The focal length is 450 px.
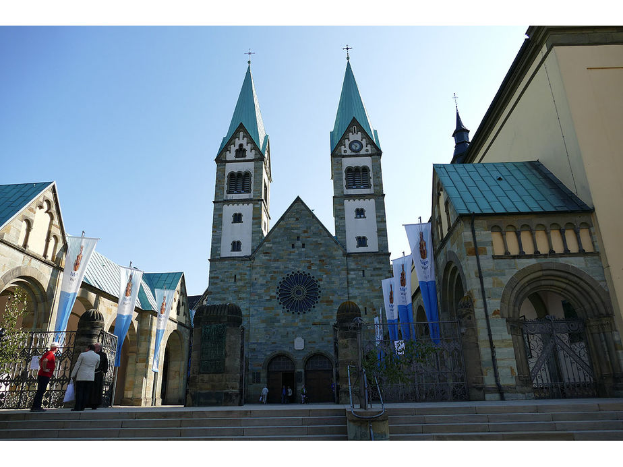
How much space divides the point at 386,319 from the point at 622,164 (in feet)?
51.1

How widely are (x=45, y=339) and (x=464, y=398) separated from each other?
14.2m

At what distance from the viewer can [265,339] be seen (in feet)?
99.3

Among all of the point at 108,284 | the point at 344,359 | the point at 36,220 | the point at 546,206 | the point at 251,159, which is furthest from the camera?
the point at 251,159

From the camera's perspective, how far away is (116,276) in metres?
28.4

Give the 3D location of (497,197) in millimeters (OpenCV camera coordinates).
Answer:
(6842, -1316, 16594)

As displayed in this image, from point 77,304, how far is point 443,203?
1960 cm

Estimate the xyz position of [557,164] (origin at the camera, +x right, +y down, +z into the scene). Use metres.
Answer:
(9.67, -2.73, 17.72)

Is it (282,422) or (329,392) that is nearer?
(282,422)

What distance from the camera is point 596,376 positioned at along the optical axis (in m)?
13.7

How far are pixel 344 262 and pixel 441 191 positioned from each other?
14.1 m

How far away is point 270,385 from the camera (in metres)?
29.4

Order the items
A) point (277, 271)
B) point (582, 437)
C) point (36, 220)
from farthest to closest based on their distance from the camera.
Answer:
point (277, 271) > point (36, 220) > point (582, 437)

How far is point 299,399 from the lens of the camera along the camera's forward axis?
28.1 metres

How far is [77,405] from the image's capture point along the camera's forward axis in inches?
412

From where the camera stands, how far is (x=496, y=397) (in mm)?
13023

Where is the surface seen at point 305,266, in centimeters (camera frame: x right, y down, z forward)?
(-41, 237, 3234)

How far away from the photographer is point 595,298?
46.4 ft

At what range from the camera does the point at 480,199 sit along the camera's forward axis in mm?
16453

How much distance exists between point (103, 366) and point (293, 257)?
21446mm

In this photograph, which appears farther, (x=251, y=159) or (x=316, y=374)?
(x=251, y=159)

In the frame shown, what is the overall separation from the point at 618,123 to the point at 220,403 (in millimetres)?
16516

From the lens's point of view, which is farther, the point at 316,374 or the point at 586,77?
the point at 316,374
